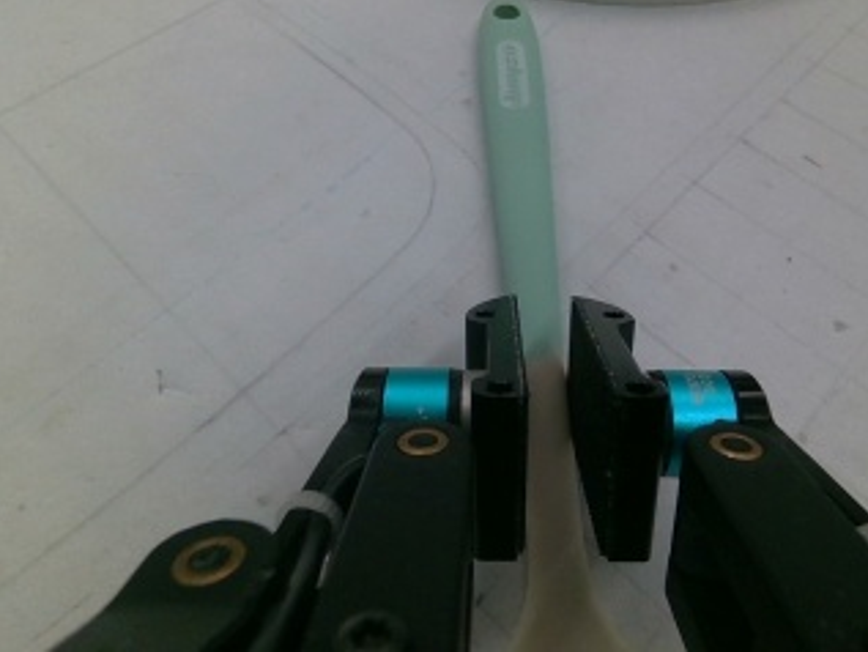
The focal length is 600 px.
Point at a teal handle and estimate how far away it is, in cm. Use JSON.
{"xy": [513, 105], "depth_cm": 14.0}
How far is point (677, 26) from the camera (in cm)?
16.4
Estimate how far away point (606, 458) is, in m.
0.075
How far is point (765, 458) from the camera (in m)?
0.064
